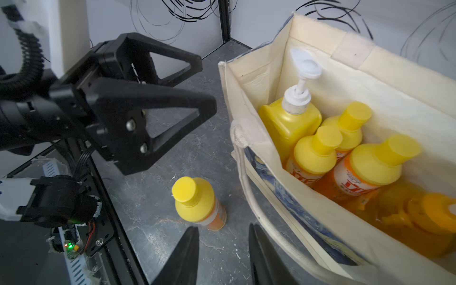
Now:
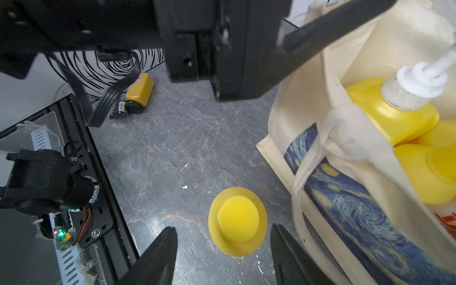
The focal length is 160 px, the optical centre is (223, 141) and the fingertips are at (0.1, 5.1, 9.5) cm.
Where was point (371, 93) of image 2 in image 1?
[277, 105]
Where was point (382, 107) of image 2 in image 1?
[283, 114]
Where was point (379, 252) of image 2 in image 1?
[307, 216]
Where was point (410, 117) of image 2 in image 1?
[300, 118]
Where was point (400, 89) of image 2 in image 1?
[286, 102]
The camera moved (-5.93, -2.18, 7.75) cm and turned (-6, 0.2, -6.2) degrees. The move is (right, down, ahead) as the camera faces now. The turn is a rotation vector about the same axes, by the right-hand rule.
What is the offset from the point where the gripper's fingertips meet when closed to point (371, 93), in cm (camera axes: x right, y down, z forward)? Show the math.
In image 1: (277, 105)
Lens distortion: small
With the camera's turn undone = (277, 105) rotated by (6, -0.2, 6.2) degrees = (282, 93)
Parallax in x = 282 − 371 = -89 px
Pixels from centre = 282 − 223 = 59 px
Depth = (focal length × move right − pixels from centre × move ahead) / parallax = (160 × (-5.93) − 59 × 7.75) / (-89) = (-948.8 − 457.25) / (-89) = -1406.05 / (-89) = 15.8 cm
Right of the camera ≈ 14.7 cm
Down from the camera ≈ -4.5 cm
Offset = (right, down, depth) − fingertips = (14.7, -4.5, 15.8) − (0.1, 5.1, 9.5) = (14.6, -9.6, 6.3) cm
Between the fingers? no
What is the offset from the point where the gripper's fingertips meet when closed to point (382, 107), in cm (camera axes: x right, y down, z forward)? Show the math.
In image 1: (283, 114)
Lens distortion: small
With the camera's turn undone = (283, 114) rotated by (6, -0.2, 6.2) degrees = (287, 103)
Parallax in x = 287 − 382 = -95 px
Pixels from centre = 287 − 223 = 64 px
Depth = (focal length × move right − pixels from centre × move ahead) / parallax = (160 × (-5.93) − 64 × 7.75) / (-95) = (-948.8 − 496) / (-95) = -1444.8 / (-95) = 15.2 cm
Right of the camera ≈ 15.2 cm
Down from the camera ≈ -3.1 cm
Offset = (right, down, depth) − fingertips = (15.2, -3.1, 15.2) − (0.1, 5.1, 9.5) = (15.1, -8.2, 5.7) cm
Between the fingers? no
